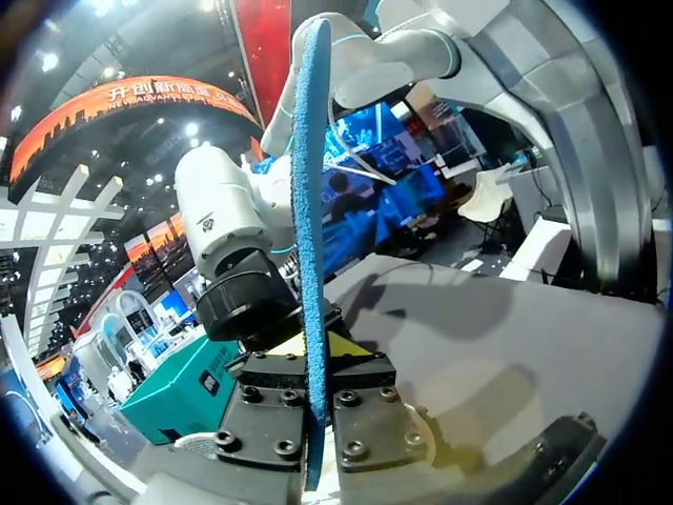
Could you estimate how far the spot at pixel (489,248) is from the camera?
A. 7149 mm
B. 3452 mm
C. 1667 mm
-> C
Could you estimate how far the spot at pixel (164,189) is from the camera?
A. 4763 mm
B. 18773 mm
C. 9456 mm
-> A
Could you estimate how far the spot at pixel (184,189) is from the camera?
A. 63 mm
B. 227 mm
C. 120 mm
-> B
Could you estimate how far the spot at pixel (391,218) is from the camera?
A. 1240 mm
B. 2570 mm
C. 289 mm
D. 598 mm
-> B
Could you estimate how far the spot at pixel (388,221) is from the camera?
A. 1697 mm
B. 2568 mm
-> B
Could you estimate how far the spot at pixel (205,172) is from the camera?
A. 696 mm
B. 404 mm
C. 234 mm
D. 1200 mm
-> C
